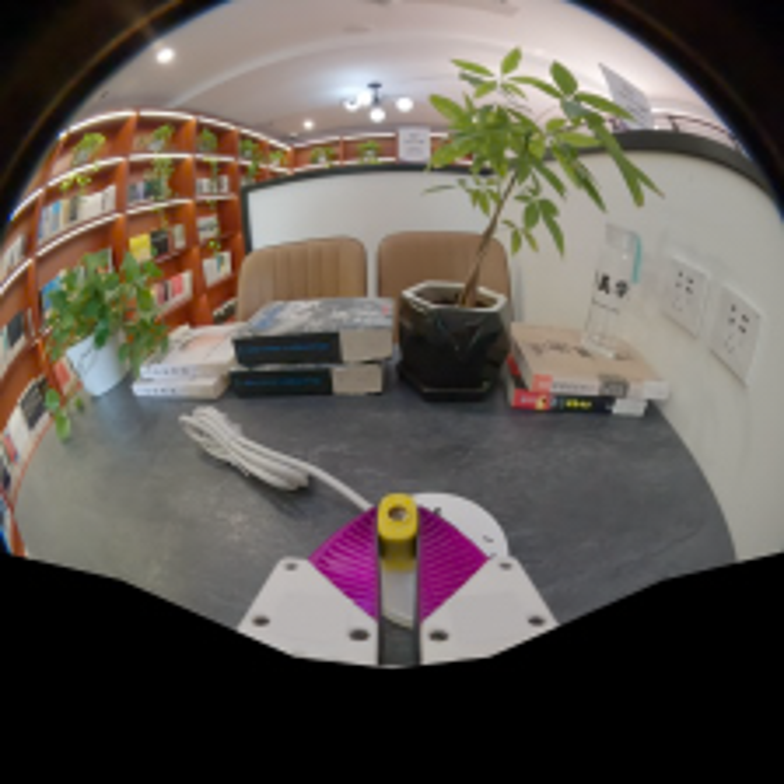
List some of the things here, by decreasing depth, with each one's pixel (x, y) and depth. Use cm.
- green potted plant: [323, 155]; 345.2 cm
- green potted plant: [369, 152]; 342.4 cm
- brown chair: [404, 257]; 83.2 cm
- brown chair: [309, 267]; 81.3 cm
- thick book: [190, 351]; 41.1 cm
- thick book: [145, 386]; 38.6 cm
- thick book: [316, 379]; 37.0 cm
- thick book: [551, 358]; 34.7 cm
- thick book: [341, 330]; 34.2 cm
- thick book: [519, 397]; 33.4 cm
- black plant pot: [449, 351]; 31.6 cm
- clear plastic bottle: [617, 267]; 28.8 cm
- white coiled cable: [218, 435]; 26.4 cm
- white round device: [470, 519]; 19.4 cm

